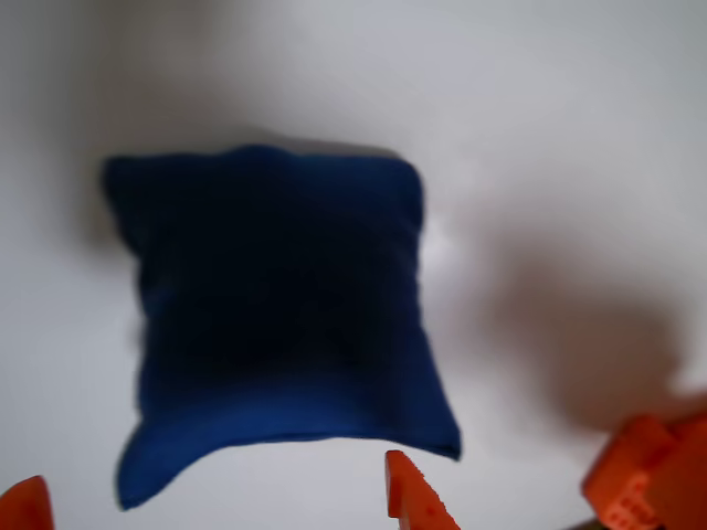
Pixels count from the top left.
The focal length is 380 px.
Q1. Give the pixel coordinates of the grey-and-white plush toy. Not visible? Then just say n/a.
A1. n/a

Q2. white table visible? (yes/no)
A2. Yes.

